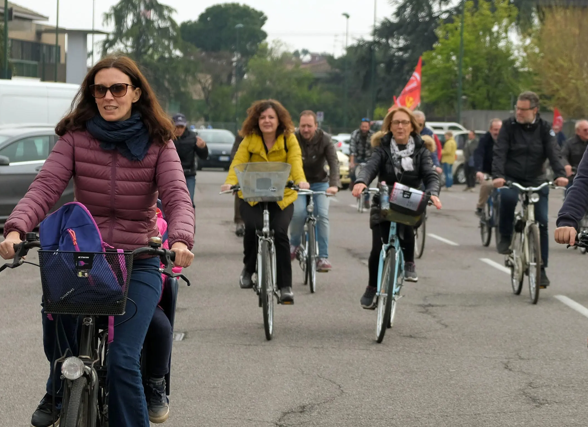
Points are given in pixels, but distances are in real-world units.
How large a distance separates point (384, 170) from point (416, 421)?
148 inches

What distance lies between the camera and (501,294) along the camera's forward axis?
13.0 metres

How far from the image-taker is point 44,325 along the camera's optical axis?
4.89 m

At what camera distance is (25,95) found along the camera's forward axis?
26723mm

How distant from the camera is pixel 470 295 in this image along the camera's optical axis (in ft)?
42.2

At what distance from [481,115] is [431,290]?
155 feet

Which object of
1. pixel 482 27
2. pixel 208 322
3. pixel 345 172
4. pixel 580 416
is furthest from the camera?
pixel 482 27

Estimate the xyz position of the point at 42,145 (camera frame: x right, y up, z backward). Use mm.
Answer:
(-3775, 1012, -20052)

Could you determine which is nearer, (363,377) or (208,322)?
(363,377)

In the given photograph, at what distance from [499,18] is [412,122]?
174 feet

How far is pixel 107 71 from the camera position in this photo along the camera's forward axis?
5.23 metres

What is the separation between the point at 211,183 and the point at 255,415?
33050 mm

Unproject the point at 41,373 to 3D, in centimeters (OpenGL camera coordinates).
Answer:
(-162, -102, -850)

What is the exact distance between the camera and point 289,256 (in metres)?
10.6

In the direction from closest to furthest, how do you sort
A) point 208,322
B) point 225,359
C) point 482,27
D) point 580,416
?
point 580,416
point 225,359
point 208,322
point 482,27

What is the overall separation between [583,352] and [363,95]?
66.6 meters

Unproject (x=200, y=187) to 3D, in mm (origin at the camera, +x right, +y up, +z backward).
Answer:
(-2600, 729, -36983)

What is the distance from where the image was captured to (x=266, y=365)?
29.0 ft

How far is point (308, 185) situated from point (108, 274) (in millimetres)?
6764

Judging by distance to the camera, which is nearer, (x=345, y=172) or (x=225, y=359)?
(x=225, y=359)

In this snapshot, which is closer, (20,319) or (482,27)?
(20,319)

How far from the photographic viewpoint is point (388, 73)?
71.5 meters

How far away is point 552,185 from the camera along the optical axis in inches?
507
